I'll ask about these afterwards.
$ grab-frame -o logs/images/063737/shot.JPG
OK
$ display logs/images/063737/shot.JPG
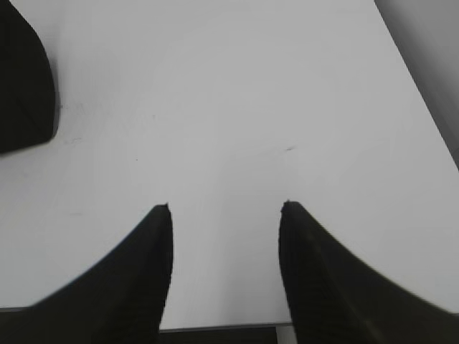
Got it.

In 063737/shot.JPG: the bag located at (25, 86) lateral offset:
8.0 inches left
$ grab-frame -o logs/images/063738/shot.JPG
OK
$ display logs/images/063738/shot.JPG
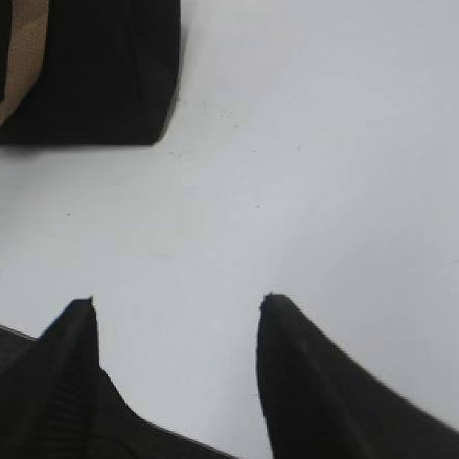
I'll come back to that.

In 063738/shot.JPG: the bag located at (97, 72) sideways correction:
2.1 inches left
